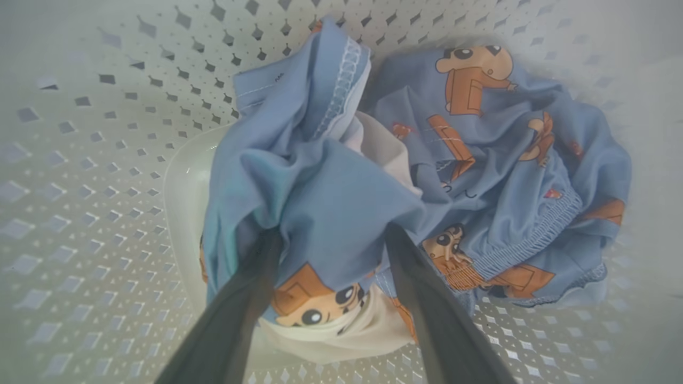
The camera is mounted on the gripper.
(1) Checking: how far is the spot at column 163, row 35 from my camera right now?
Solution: About 3.5 in.
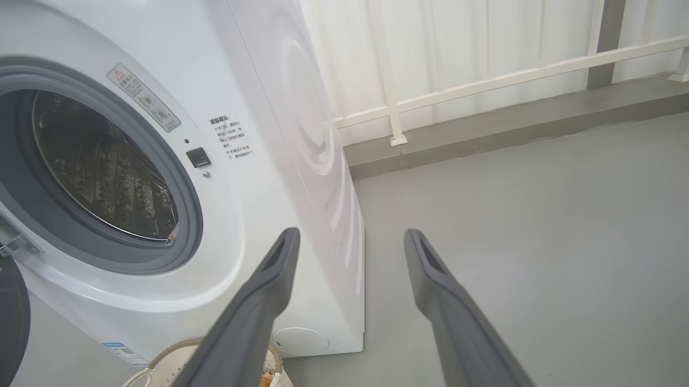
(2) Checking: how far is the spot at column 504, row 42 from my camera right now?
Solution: About 39.6 in.
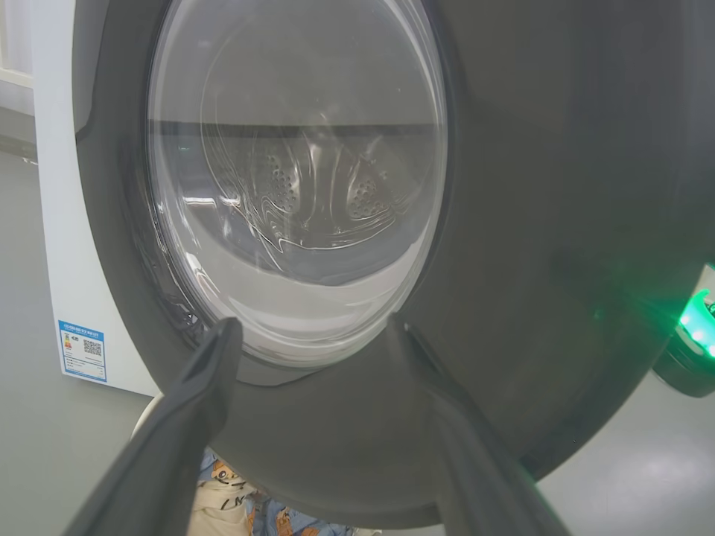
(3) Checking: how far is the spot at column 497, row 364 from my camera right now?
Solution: About 5.9 in.
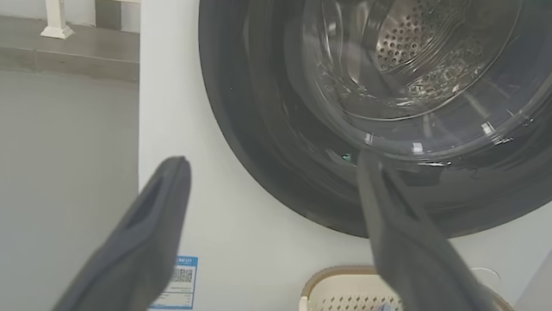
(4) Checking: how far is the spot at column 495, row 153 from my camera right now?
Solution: About 19.3 in.
